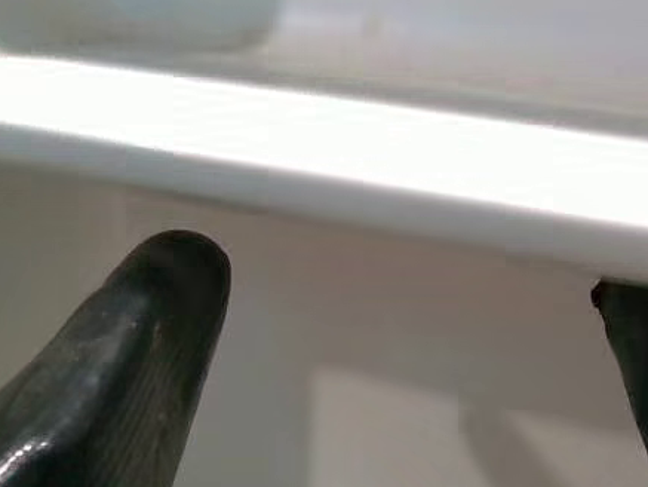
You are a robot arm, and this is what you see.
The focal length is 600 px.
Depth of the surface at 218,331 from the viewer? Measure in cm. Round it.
10 centimeters.

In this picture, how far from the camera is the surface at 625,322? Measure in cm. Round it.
8 centimeters.

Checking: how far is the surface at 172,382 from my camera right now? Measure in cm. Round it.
7 centimeters.

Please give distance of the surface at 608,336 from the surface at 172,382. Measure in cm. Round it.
7 centimeters.

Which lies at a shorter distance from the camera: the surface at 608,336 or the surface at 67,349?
The surface at 67,349.

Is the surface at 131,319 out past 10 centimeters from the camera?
No.

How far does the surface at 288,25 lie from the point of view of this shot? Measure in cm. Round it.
14 centimeters.

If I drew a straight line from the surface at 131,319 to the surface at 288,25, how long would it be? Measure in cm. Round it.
10 centimeters.

